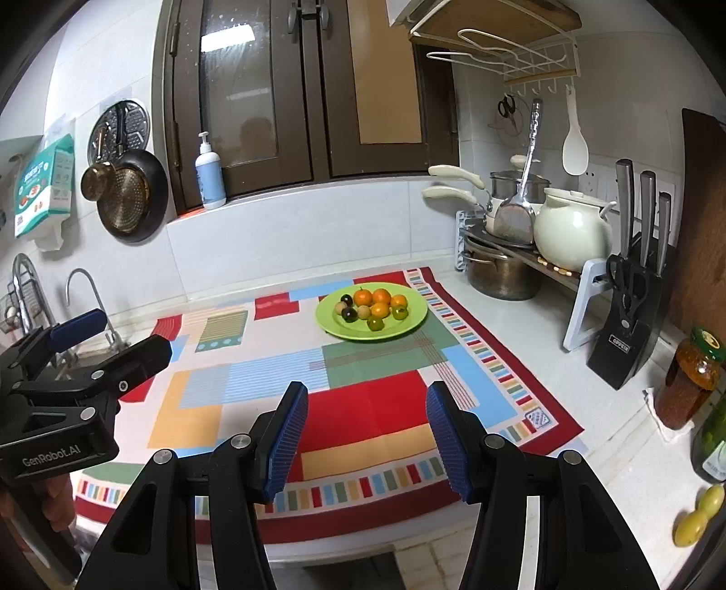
The surface at x=302, y=214 and the plate seen at x=411, y=325: which of them is farther from the lens?

The surface at x=302, y=214 lies farther out.

How far from the plate seen at x=411, y=325 is the surface at x=302, y=214, in centimetres?

Somewhere around 34.9 cm.

i need the depth for the surface at x=282, y=383
I need it in centimetres.

Somewhere near 40.9 cm.

Which one is more in the foreground, the surface at x=134, y=318 or the surface at x=263, y=484?

The surface at x=263, y=484 is nearer.

Where along the depth axis is the surface at x=445, y=96, counting from the camera, in centimetres?

It's about 57.3 cm away.

Find the distance between the surface at x=134, y=267 and the camera. I need it in centimetres.

Roughly 53.0 cm from the viewpoint.

If I drew a straight line from the surface at x=134, y=267 to the surface at x=263, y=484, how long would it be, in centimetres?

The distance is about 75.9 cm.

